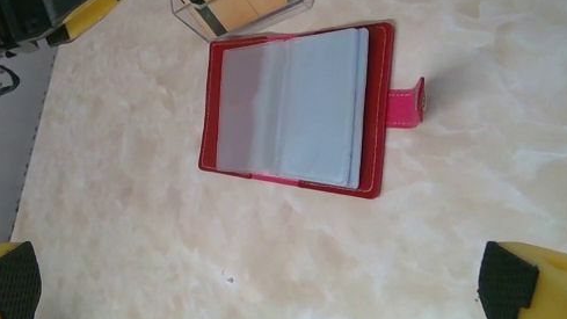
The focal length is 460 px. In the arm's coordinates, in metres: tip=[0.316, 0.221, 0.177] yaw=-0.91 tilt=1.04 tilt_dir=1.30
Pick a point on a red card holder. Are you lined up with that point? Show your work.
Red card holder: pixel (390, 108)
Where the gripper would land if lowered vertically: (517, 250)
Error right in the picture ≈ -0.054 m
Error up in the picture ≈ 0.077 m
Picture right, in the arm's axes = (cos(yaw), sin(yaw)) = (cos(-0.91), sin(-0.91)) = (0.614, -0.790)
Picture up, in the arm's axes = (-sin(yaw), cos(yaw)) = (0.790, 0.614)
Move = error right × picture right + error up × picture up = -0.054 × (0.614, -0.790) + 0.077 × (0.790, 0.614) = (0.028, 0.090) m
Target = tip + move = (0.316, 0.221) + (0.028, 0.090) = (0.344, 0.311) m
Distance to move = √(0.028² + 0.090²) = 0.094 m
Lined up (within 0.02 m)? 0.094 ≥ 0.02, so no
